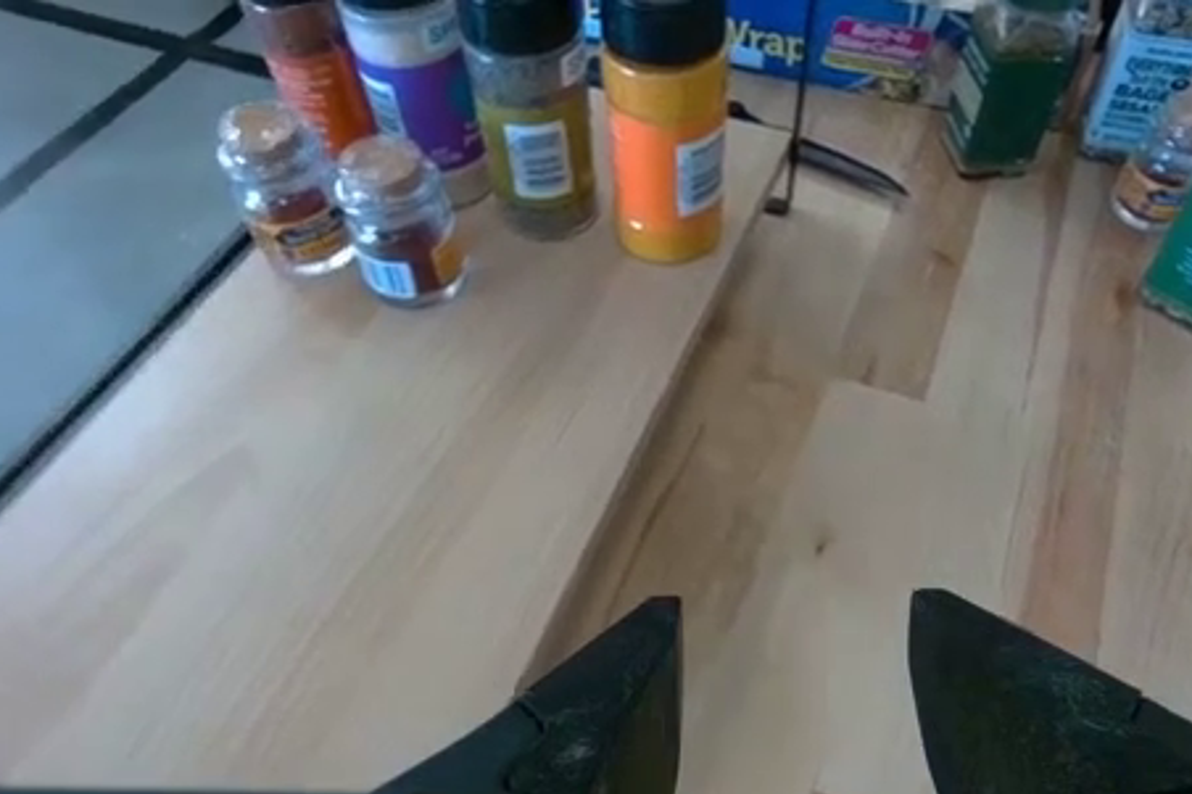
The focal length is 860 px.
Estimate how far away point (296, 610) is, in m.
0.275
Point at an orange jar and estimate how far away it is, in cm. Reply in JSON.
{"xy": [647, 83], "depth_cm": 30.2}
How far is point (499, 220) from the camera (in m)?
0.379
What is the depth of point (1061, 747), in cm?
6.7
